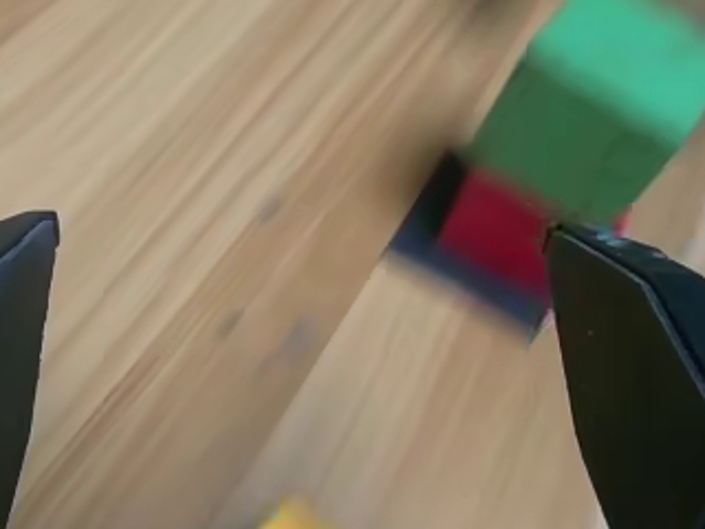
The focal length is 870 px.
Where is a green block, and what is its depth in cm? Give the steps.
Location: (620, 80)
Opposite edges: (544, 200), (662, 3)
Span in the image = sqrt((662 - 544)^2 + (200 - 3)^2) = 230 px
True span: about 5.6 cm
Distance = focal length * true span / span in the image = 870 * 5.6 / 230 = 21.2 cm
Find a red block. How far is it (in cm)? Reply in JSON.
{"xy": [496, 225], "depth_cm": 23.9}
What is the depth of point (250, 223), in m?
0.256
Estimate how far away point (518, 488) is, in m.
0.219
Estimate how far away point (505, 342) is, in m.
0.244
